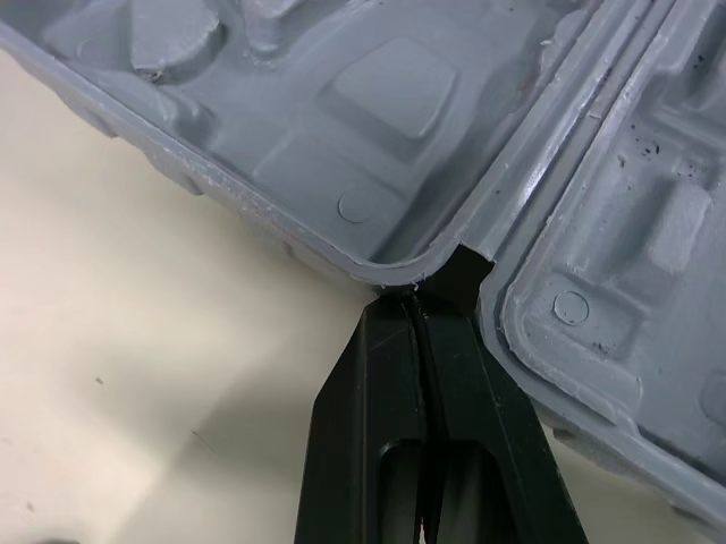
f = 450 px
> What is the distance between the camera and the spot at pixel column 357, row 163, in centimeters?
11.3 centimeters
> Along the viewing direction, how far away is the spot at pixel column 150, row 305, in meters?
0.104 meters
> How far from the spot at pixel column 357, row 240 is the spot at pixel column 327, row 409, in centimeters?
4.8 centimeters
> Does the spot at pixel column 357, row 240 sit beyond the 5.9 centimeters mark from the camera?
Yes
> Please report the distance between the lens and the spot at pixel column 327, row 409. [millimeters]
63 millimeters
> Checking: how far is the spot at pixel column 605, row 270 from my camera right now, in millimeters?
100 millimeters
